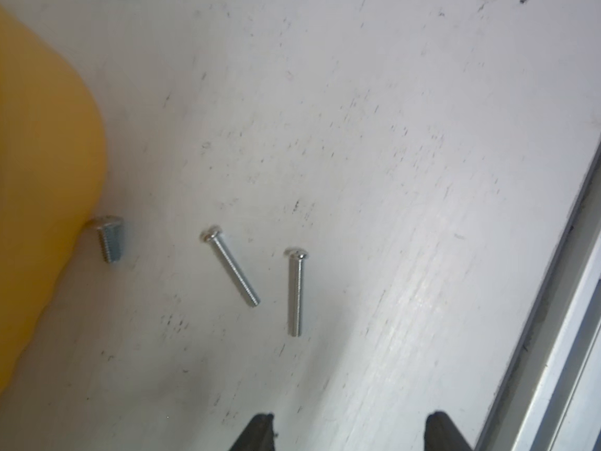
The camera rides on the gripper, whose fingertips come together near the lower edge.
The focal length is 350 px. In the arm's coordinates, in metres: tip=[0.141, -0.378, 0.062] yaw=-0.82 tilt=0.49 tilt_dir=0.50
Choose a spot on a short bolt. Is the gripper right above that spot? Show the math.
Short bolt: pixel (111, 240)
Spot straight below the gripper: (337, 358)
Error right in the picture: about -0.084 m
Error up in the picture: about 0.047 m
Picture right, in the arm's axes = (cos(yaw), sin(yaw)) = (cos(-0.82), sin(-0.82)) = (0.682, -0.731)
Picture up, in the arm's axes = (-sin(yaw), cos(yaw)) = (0.731, 0.682)
Move = error right * picture right + error up * picture up = -0.084 * (0.682, -0.731) + 0.047 * (0.731, 0.682) = (-0.023, 0.093) m
New position = tip + move = (0.141, -0.378) + (-0.023, 0.093) = (0.118, -0.285) m
Length of the move = sqrt((-0.023)^2 + 0.093^2) = 0.096 m
Lined up (within 0.02 m)? 0.096 >= 0.02, so no
